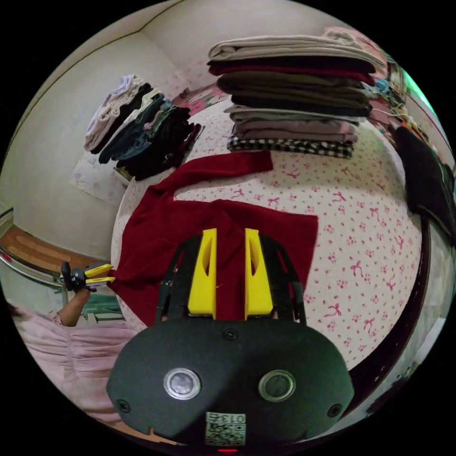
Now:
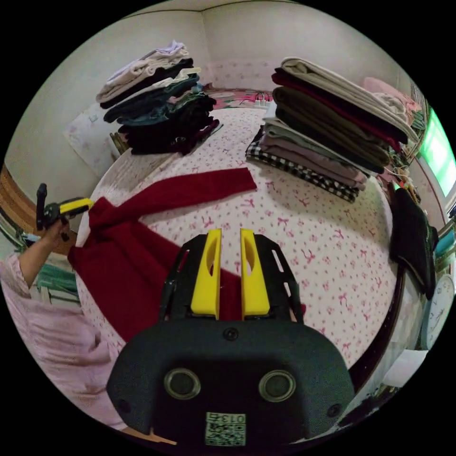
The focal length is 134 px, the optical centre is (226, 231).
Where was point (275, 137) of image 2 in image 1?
[244, 121]
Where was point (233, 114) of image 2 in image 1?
[213, 112]
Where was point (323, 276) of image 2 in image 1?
[328, 247]
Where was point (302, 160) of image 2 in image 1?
[280, 133]
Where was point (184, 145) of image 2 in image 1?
[174, 159]
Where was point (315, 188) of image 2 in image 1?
[303, 156]
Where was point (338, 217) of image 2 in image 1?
[336, 178]
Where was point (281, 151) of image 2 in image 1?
[256, 132]
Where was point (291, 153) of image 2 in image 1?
[266, 131]
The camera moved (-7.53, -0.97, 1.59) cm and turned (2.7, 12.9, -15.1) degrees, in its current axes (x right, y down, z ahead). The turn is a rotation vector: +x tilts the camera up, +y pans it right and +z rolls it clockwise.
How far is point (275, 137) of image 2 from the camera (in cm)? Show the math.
Match in image 1: (244, 121)
Lens distortion: too large to triangulate
Estimated depth ≈ 27.7 cm
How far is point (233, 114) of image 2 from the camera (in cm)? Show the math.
Match in image 1: (213, 112)
Lens distortion: too large to triangulate
Estimated depth ≈ 58.3 cm
